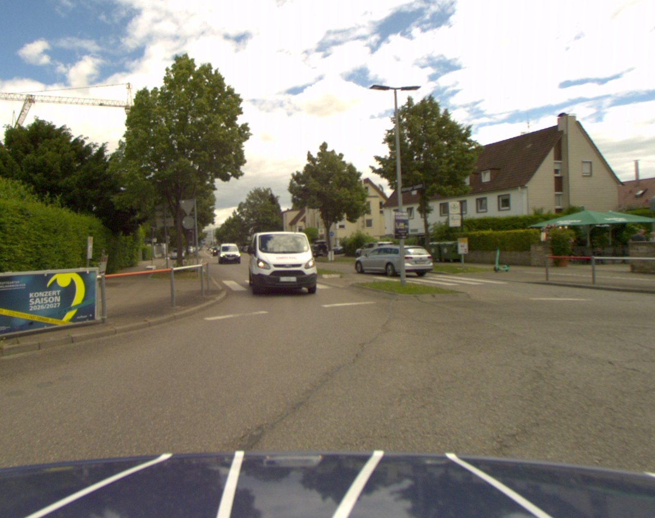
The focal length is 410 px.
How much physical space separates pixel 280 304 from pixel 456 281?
392 inches

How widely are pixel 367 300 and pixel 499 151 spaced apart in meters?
39.5

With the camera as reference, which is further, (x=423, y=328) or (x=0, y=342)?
(x=423, y=328)

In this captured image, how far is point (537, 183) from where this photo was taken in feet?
130

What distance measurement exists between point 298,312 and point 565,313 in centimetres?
600

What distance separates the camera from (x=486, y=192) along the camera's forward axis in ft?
141

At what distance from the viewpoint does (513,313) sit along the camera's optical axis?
10.4m

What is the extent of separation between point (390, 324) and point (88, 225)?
12.6 m

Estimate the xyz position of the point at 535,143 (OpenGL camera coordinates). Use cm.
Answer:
(1839, 1074, -4273)

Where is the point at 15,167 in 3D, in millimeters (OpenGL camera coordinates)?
(-14293, 4211, -16173)

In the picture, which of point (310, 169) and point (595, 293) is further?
point (310, 169)

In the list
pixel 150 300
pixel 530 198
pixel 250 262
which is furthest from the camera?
pixel 530 198

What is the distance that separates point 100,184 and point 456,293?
52.8 ft

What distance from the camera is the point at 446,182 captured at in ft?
80.4

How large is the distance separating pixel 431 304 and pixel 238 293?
6.02m

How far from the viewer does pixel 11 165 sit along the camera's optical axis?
1609 cm

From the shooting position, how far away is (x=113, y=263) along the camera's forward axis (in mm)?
19663

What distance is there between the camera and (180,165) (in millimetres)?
17391

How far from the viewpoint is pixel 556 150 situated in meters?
40.5

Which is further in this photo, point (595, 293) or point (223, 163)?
point (223, 163)

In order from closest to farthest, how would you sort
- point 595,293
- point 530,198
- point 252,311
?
point 252,311 < point 595,293 < point 530,198

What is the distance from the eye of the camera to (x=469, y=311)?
1065 cm

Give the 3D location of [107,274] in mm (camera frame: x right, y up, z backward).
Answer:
(-11475, -815, -19533)
